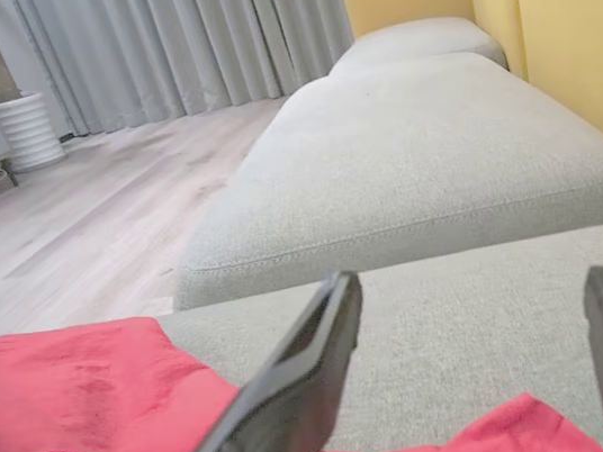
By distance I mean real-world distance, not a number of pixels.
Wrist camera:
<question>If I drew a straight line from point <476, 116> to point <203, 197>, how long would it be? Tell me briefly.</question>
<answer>That's roughly 1.44 m.</answer>
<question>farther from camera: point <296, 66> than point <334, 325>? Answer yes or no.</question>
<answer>yes</answer>
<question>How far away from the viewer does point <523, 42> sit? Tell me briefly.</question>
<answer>About 1.47 m.</answer>
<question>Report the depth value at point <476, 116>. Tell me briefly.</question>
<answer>Estimated at 0.77 m.</answer>
